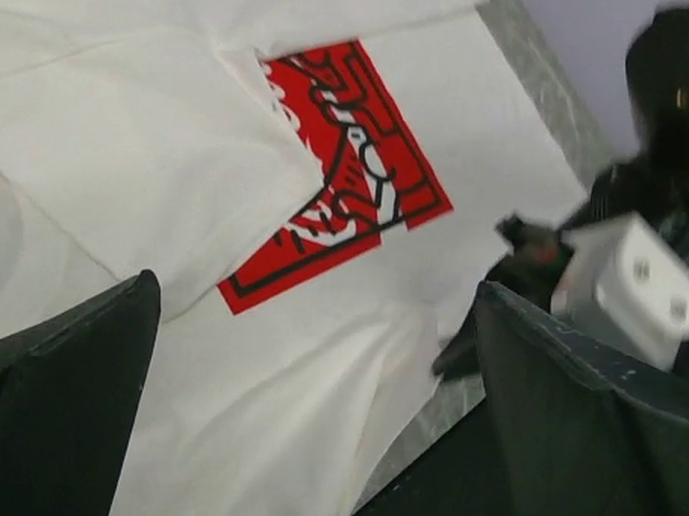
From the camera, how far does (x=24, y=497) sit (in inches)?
3.56

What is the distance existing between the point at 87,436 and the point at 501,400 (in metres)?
0.08

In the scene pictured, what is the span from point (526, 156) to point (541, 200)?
5.4cm

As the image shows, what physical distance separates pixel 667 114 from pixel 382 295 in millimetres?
280

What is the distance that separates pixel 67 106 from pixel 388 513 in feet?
1.16

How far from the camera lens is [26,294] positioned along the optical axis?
342mm

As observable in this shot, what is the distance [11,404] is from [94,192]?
322mm

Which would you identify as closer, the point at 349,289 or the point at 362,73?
the point at 349,289

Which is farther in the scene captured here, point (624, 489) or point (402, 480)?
point (402, 480)

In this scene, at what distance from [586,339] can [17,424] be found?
95 millimetres

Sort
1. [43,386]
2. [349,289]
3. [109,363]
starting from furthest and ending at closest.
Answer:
1. [349,289]
2. [109,363]
3. [43,386]

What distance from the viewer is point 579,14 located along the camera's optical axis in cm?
77.2

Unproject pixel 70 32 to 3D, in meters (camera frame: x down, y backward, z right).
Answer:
(-0.159, -0.404, -0.194)

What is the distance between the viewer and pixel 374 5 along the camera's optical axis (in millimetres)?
607

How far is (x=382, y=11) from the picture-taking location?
61.0 centimetres

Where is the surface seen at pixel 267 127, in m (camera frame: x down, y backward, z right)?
(-0.102, -0.458, -0.060)

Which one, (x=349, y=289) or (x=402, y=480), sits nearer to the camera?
(x=402, y=480)

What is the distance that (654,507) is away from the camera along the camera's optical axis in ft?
0.22

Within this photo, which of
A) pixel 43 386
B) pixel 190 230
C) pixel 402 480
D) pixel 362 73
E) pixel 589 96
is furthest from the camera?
pixel 589 96

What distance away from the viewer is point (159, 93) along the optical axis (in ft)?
1.40

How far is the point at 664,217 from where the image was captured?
0.932ft

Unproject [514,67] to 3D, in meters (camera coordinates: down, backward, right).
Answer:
(-0.237, -0.722, 0.210)

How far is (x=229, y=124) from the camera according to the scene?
44.7cm
